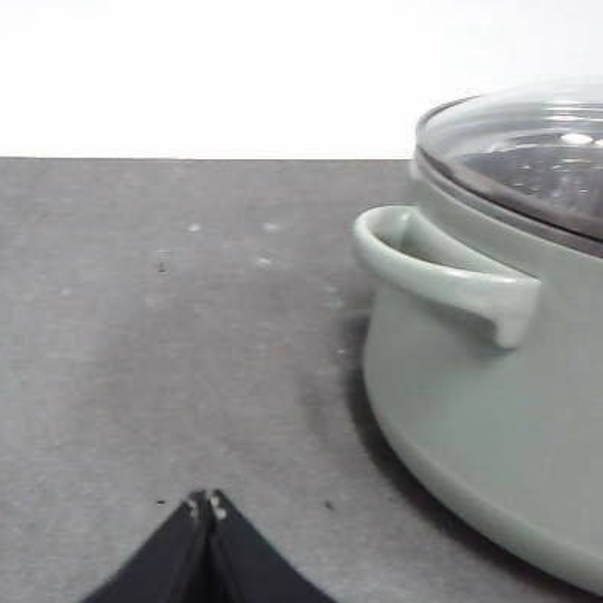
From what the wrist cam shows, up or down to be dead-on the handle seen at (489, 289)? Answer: up
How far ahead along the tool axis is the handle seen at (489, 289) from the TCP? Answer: about 9.8 centimetres
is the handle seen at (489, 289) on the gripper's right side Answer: yes
